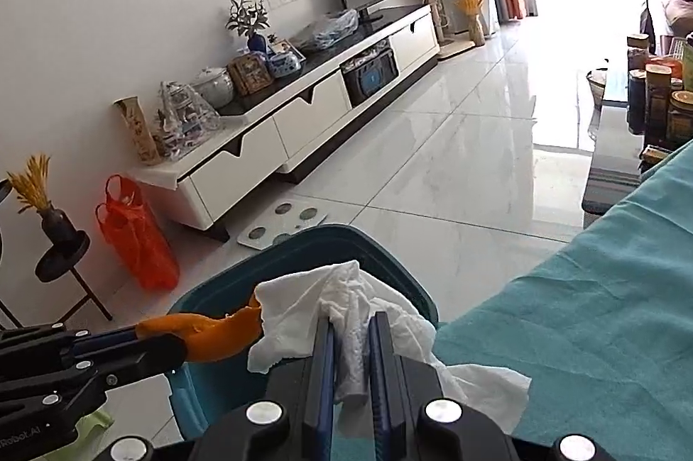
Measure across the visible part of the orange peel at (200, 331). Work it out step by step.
Real size ~ 2.4 cm
Endpoints: (196, 313), (208, 363)
Size in pixels = sqrt((208 - 196)**2 + (363 - 313)**2) = 51 px
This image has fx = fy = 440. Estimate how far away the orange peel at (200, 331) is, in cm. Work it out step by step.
Distance = focal length * real size / size in pixels = 440 * 2.4 / 51 = 20.7 cm
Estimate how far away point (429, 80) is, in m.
2.502
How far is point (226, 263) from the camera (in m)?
1.561
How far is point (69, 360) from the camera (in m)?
0.173
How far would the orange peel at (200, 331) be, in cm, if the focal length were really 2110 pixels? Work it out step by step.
Distance = focal length * real size / size in pixels = 2110 * 2.4 / 51 = 99.3 cm
